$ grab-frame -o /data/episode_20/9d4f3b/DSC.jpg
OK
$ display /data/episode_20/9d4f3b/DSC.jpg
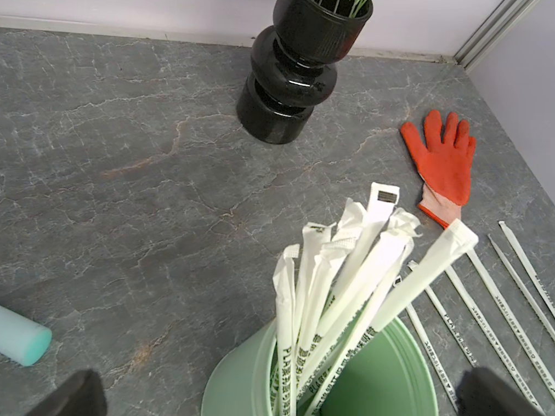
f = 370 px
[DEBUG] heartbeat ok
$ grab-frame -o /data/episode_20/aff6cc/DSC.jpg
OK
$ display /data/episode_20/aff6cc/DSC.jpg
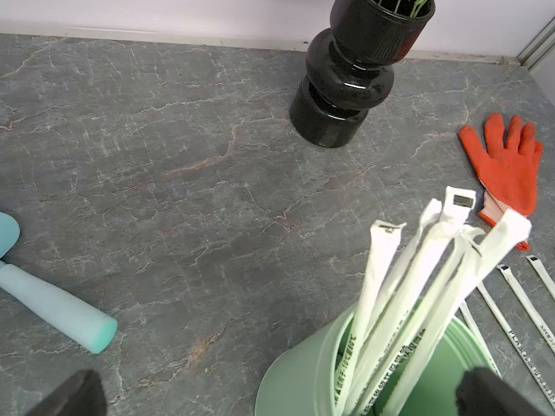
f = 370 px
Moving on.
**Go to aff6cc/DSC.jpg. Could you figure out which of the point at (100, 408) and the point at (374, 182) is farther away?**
The point at (374, 182).

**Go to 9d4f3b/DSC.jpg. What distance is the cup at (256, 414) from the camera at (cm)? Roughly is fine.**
20cm.

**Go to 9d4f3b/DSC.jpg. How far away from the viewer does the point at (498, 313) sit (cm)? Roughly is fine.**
48cm.

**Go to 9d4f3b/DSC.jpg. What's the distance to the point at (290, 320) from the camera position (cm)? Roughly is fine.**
20cm.

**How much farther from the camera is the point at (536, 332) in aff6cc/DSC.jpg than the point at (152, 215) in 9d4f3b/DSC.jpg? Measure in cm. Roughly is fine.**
6cm.

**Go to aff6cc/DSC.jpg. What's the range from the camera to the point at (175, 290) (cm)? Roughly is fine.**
34cm.

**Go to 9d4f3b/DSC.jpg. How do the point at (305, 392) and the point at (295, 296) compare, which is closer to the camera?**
The point at (295, 296).

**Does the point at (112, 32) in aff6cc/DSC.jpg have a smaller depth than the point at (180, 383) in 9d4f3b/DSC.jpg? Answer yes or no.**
No.

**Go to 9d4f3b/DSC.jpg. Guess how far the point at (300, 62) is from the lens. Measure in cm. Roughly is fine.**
36cm.

